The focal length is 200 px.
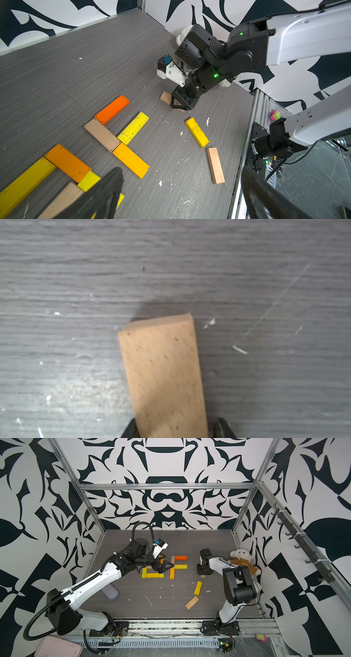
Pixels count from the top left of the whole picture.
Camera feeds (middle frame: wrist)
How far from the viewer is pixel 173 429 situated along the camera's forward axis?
8.5 cm

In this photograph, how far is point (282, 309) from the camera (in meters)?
0.08

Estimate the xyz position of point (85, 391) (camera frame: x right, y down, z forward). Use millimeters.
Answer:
(-44, 28, 102)

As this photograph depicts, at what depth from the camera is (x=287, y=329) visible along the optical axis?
0.282 feet

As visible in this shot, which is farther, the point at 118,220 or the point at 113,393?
the point at 113,393

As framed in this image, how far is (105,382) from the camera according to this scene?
0.10 m

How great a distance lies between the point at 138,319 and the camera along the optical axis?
90 mm

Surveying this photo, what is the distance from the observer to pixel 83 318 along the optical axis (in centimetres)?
9.2

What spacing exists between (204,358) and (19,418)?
3.92 inches

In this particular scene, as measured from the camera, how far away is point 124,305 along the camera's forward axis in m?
0.09

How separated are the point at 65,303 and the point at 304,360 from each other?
0.358ft

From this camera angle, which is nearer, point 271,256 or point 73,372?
point 271,256

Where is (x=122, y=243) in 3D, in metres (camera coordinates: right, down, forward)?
(-0.022, -0.033, 0.083)

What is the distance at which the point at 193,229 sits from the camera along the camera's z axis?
79 mm

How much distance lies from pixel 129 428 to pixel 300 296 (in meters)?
0.09

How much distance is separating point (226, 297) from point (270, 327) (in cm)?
2.3
